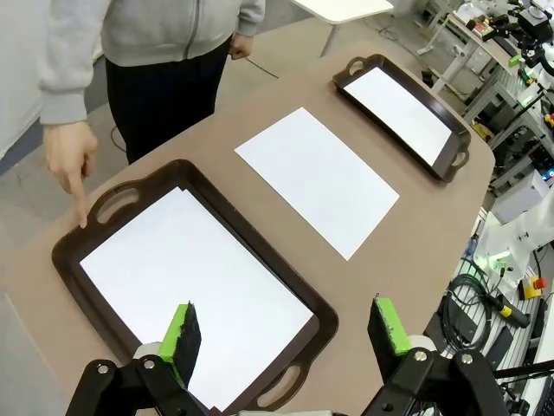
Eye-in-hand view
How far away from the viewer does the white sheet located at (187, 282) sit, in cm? Roughly 45.6cm.
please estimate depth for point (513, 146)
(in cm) Roughly 194.2cm.
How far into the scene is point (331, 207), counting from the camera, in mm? The camera is 587mm from point (331, 207).
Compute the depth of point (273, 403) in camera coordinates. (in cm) Estimated at 38.7cm.
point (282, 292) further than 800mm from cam No.
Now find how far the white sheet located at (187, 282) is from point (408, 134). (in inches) 24.8in or so.
